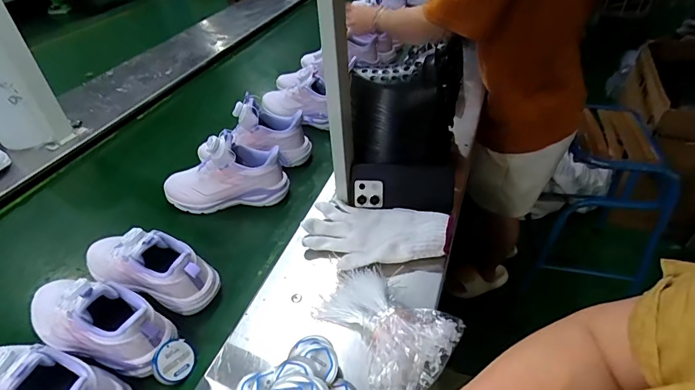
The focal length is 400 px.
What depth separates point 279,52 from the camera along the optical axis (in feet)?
4.228

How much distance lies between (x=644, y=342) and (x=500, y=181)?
2.440 feet

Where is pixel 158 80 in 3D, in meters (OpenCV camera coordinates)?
(-0.530, -0.322, 1.116)

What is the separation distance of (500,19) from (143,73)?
0.944 m

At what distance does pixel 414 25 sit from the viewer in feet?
3.000

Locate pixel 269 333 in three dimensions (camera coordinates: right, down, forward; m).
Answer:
(-0.099, 0.175, 0.502)

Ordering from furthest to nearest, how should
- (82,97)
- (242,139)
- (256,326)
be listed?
(82,97) → (242,139) → (256,326)

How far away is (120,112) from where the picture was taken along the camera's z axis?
989 millimetres

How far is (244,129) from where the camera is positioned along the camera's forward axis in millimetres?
758

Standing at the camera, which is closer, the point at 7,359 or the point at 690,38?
the point at 7,359

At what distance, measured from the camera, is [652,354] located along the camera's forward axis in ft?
0.905

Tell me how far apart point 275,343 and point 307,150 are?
1.394 feet

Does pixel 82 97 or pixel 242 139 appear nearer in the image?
pixel 242 139

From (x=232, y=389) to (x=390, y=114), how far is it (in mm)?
435

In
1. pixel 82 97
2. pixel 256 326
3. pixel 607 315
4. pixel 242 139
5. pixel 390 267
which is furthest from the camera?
pixel 82 97

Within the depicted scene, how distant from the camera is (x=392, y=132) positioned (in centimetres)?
62.9

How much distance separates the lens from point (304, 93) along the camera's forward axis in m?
0.891

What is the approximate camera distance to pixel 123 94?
1041 millimetres

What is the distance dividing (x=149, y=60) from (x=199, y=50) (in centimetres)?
23.7

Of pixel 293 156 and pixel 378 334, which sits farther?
pixel 293 156

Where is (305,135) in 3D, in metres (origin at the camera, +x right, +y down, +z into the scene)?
(-0.089, -0.127, 0.851)

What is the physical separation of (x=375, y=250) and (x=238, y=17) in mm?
1335

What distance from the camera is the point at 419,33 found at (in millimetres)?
945
